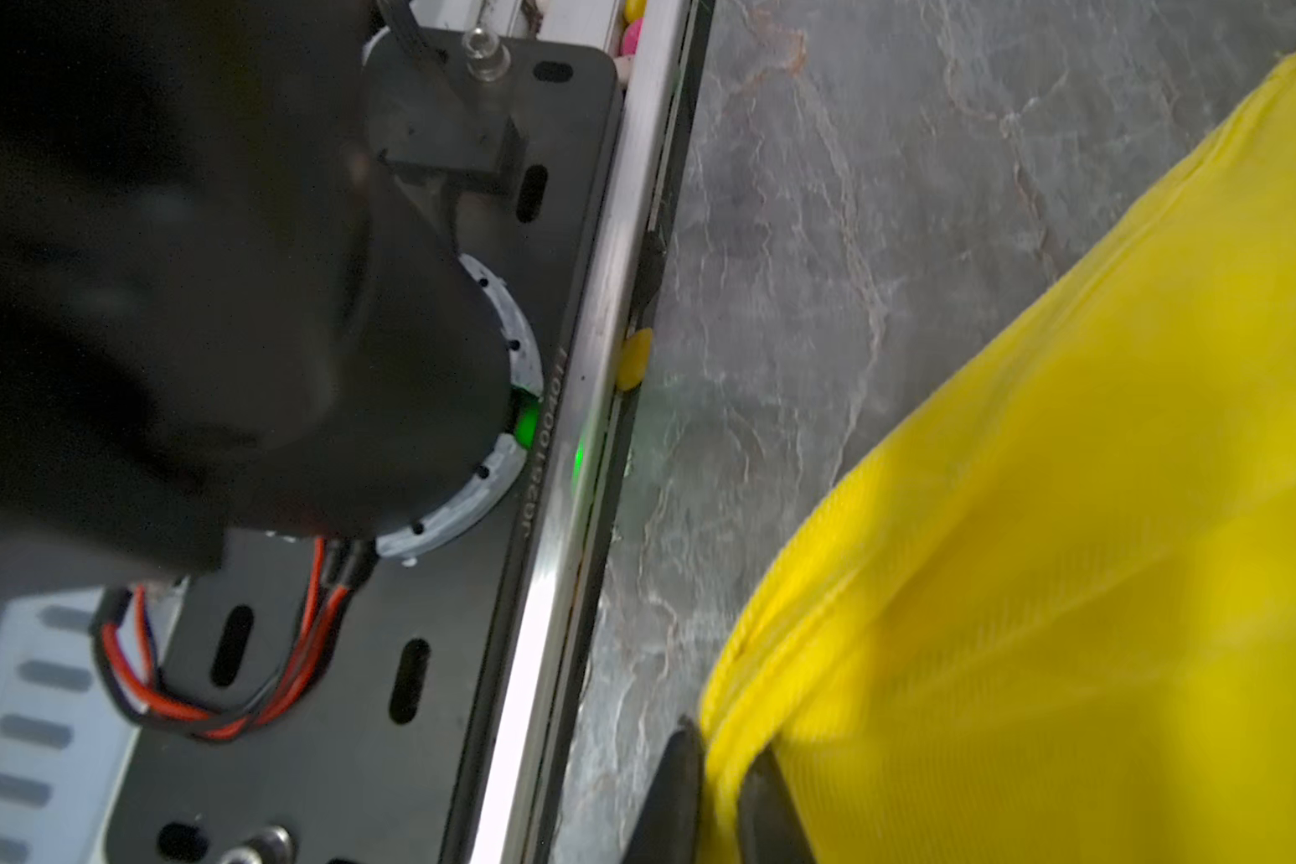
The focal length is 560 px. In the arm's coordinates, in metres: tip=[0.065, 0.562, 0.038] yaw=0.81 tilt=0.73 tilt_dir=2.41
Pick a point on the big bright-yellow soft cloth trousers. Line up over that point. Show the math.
Big bright-yellow soft cloth trousers: pixel (1259, 667)
Going straight down, the gripper lands at: (708, 767)
Offset right in the picture ~ 0.111 m
Offset up in the picture ~ 0.014 m
Picture right, in the arm's axes = (cos(yaw), sin(yaw)) = (cos(0.81), sin(0.81)) = (0.689, 0.724)
Picture up, in the arm's axes = (-sin(yaw), cos(yaw)) = (-0.724, 0.689)
Move = offset right * picture right + offset up * picture up = 0.111 * (0.689, 0.724) + 0.014 * (-0.724, 0.689) = (0.066, 0.090) m
New position = tip + move = (0.065, 0.562) + (0.066, 0.090) = (0.131, 0.652) m
Length of the move = sqrt(0.066**2 + 0.090**2) = 0.112 m
Already lined up (within 0.02 m)? 0.112 >= 0.02, so no
